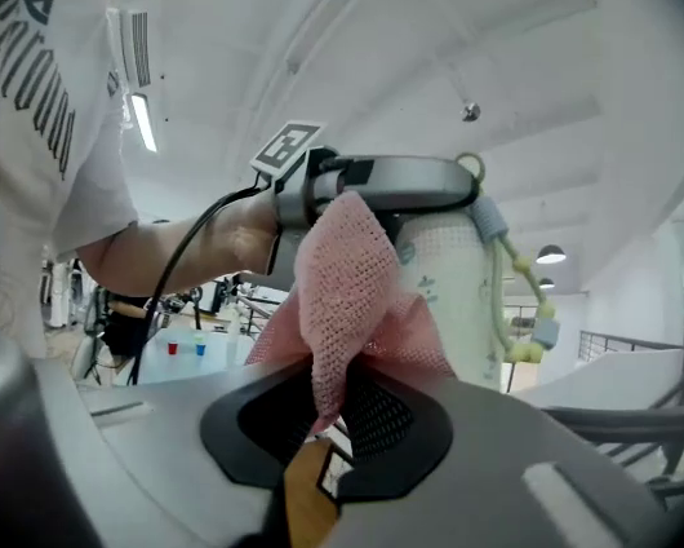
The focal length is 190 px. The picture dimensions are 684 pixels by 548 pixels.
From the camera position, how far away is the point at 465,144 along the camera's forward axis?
2.243m

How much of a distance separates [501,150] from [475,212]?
3534 mm

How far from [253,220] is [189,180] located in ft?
16.772

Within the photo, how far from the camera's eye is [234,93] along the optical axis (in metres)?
1.703

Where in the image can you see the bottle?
[457, 304]

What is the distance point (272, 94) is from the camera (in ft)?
5.499

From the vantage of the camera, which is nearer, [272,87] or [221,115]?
[272,87]

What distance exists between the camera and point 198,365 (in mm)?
887

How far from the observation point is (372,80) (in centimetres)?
160.9

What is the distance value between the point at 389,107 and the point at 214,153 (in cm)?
305.1

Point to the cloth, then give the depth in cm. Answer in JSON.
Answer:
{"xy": [347, 278], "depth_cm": 9.3}

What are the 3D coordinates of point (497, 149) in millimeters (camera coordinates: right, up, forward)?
(2337, 1793, 2131)

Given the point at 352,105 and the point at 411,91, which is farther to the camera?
the point at 352,105

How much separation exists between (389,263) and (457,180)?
0.060m

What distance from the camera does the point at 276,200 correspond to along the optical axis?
12.9cm

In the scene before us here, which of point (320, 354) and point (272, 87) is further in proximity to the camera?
point (272, 87)

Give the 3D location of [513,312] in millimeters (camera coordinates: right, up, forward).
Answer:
(5505, -1314, 5174)

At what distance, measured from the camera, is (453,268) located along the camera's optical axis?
107 millimetres

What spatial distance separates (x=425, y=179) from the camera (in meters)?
0.096

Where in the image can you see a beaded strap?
(522,286)
